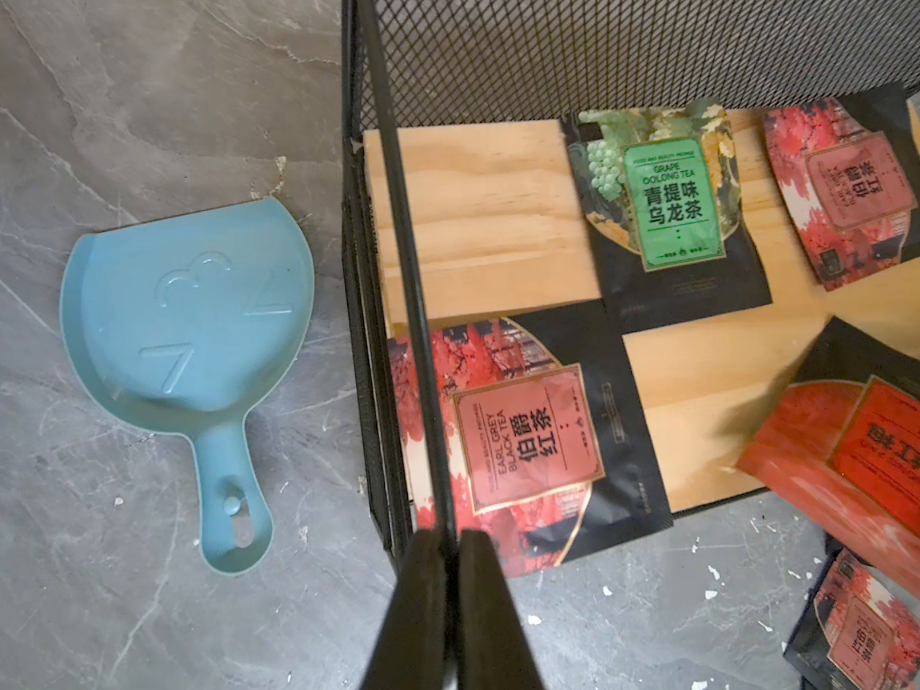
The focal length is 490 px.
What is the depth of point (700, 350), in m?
0.183
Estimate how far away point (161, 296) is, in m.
0.310
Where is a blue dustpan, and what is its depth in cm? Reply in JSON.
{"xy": [187, 295], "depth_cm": 31.4}
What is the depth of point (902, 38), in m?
0.204
